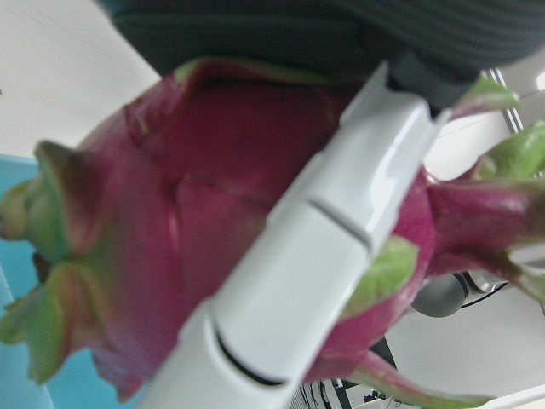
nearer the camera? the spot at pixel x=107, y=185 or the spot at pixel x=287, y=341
The spot at pixel x=287, y=341.
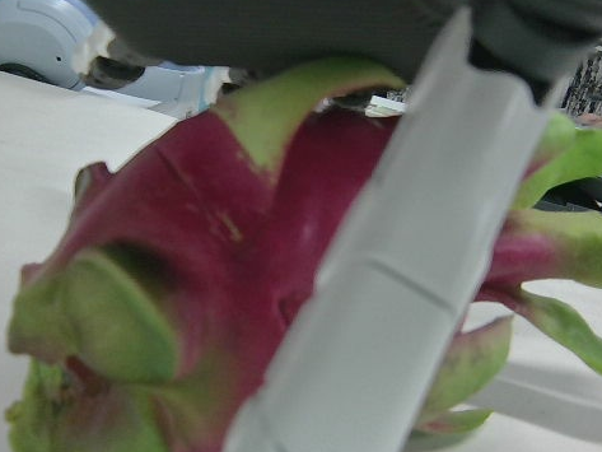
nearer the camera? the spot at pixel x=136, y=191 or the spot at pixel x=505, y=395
The spot at pixel x=136, y=191.
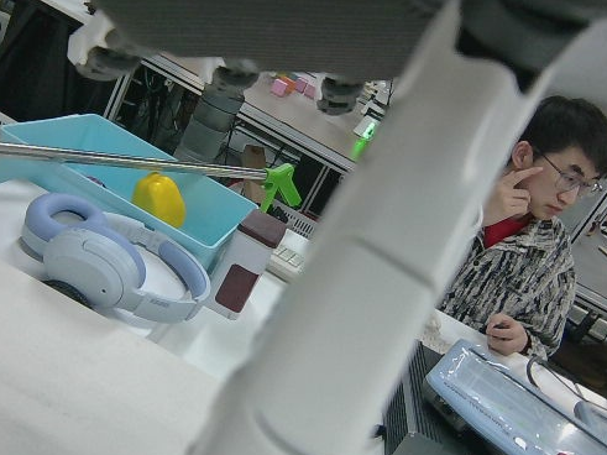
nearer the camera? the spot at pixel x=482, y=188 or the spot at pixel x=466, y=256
The spot at pixel x=482, y=188.
